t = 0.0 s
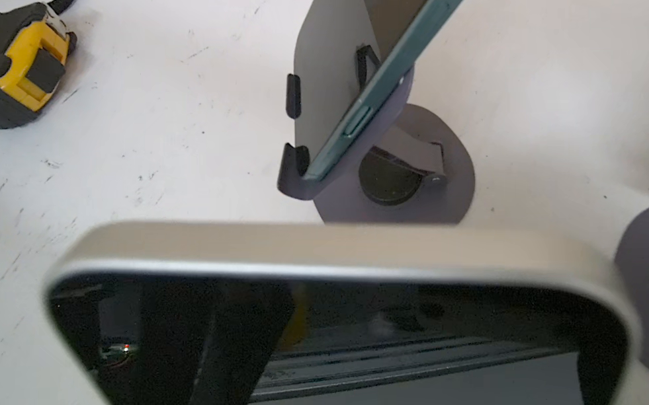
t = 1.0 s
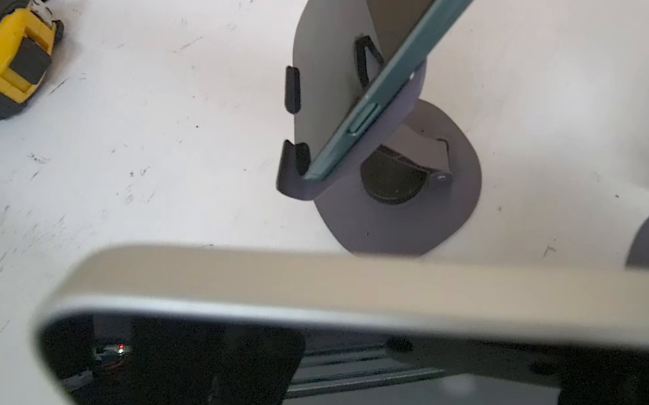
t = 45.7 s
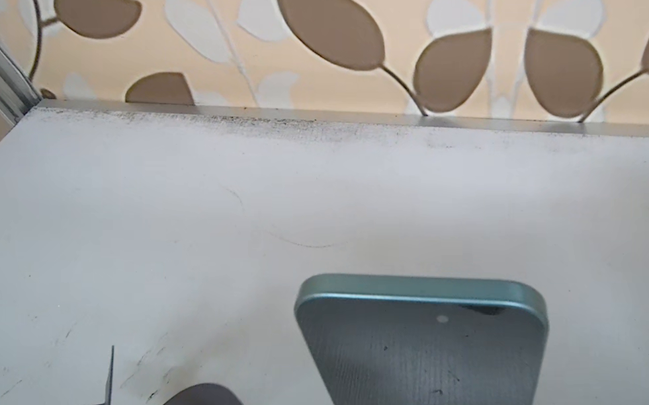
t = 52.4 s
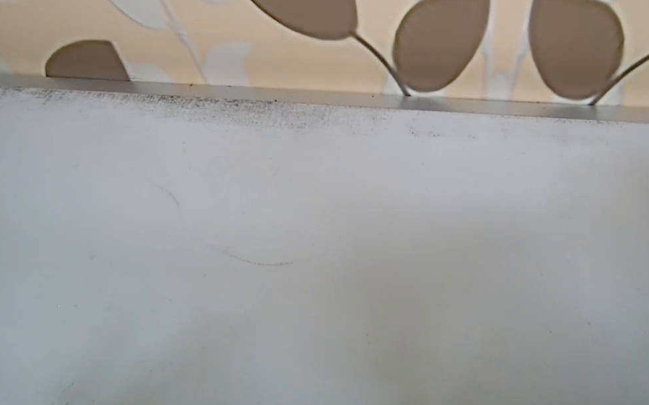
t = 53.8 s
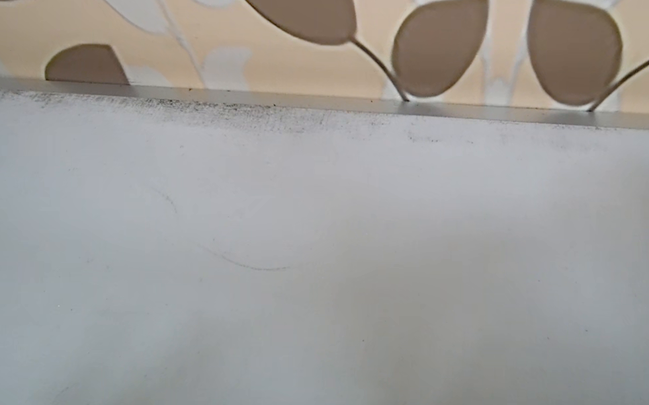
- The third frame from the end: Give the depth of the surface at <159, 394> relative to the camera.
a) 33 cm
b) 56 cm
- a) 33 cm
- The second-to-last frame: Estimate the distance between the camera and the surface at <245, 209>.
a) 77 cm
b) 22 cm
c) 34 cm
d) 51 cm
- c) 34 cm
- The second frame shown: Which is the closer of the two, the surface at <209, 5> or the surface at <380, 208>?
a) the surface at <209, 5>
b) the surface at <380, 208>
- b) the surface at <380, 208>
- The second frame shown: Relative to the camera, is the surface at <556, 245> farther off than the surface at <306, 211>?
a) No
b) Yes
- a) No
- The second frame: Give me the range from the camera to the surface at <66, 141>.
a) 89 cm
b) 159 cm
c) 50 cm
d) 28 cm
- d) 28 cm
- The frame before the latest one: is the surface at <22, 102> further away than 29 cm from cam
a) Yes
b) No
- a) Yes
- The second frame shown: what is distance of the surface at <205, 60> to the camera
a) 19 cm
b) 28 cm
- b) 28 cm
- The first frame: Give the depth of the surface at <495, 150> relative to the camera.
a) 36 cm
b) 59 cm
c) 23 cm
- c) 23 cm
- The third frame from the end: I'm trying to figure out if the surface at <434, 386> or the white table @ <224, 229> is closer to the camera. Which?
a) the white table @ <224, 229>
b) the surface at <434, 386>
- b) the surface at <434, 386>
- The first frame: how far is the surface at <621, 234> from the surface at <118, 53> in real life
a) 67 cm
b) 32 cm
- b) 32 cm
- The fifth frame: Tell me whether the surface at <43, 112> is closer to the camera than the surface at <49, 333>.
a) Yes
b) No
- b) No
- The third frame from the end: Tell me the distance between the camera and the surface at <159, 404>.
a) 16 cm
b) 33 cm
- b) 33 cm
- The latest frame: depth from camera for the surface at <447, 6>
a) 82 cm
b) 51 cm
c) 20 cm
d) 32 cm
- d) 32 cm
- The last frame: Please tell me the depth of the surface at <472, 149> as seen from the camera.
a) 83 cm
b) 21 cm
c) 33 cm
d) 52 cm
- c) 33 cm
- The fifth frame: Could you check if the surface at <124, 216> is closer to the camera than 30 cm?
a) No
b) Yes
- a) No
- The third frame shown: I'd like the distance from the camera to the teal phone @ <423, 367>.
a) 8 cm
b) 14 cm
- b) 14 cm
